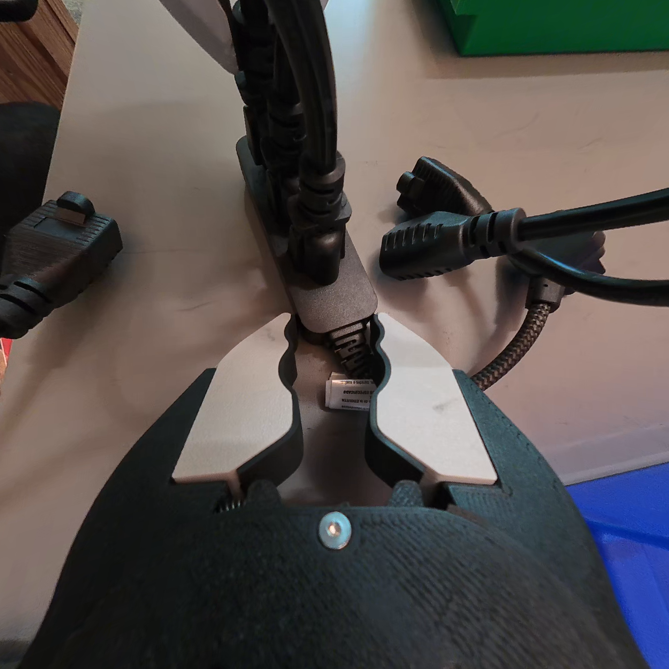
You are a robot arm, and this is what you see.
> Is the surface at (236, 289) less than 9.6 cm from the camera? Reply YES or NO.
NO
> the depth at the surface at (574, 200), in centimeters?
It's roughly 18.9 cm from the lens.
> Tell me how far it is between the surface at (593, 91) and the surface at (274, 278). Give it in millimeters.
Close to 290 mm.
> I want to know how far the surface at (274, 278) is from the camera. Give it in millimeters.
It's roughly 157 mm from the lens.
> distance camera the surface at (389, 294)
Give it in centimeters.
It's roughly 16.1 cm from the lens.
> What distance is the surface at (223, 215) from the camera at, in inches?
The depth is 6.5 in.
